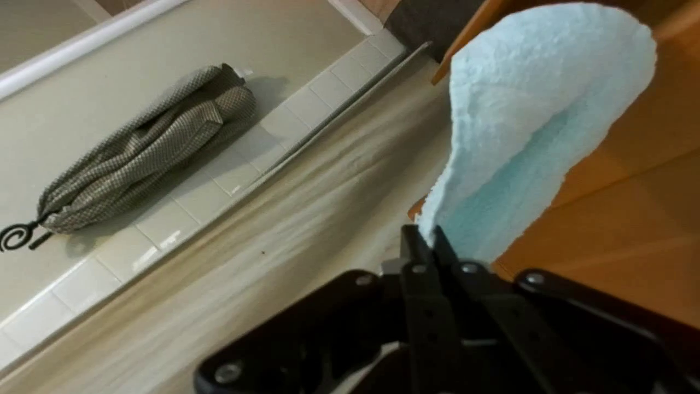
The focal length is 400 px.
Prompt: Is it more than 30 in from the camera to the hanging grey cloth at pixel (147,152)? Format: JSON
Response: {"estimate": true}

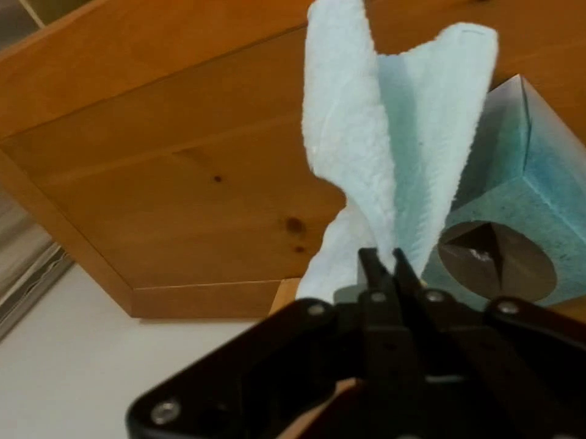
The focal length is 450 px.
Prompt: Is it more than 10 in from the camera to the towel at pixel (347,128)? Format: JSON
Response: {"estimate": false}

